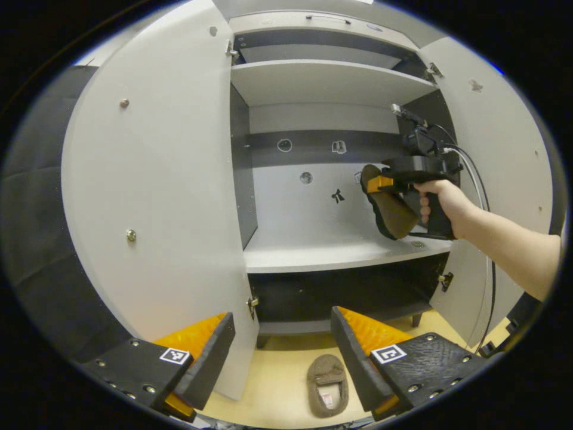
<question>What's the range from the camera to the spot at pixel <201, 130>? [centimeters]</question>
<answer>Approximately 18.0 cm</answer>
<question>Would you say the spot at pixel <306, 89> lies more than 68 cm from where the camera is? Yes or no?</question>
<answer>No</answer>
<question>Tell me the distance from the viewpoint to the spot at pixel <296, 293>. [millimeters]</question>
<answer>Approximately 514 mm</answer>
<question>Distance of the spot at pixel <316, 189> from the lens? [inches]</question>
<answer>Approximately 21.6 in</answer>
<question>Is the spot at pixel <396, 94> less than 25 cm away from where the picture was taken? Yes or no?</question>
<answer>No</answer>
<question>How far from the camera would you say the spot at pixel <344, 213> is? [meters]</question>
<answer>Approximately 0.561 m</answer>
